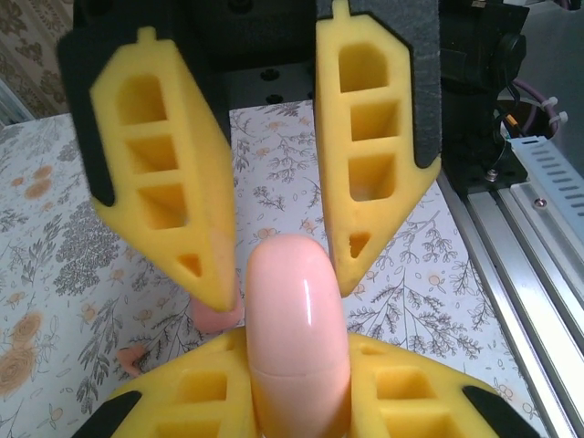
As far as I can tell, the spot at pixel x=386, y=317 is 29.5 cm from the camera.
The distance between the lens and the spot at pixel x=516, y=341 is 26.4 cm.
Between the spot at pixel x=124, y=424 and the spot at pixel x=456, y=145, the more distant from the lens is the spot at pixel x=456, y=145.
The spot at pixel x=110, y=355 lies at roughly 31.9 cm from the camera.
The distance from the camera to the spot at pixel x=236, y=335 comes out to 8.2 cm.
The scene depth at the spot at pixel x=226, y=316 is 30.4 cm.
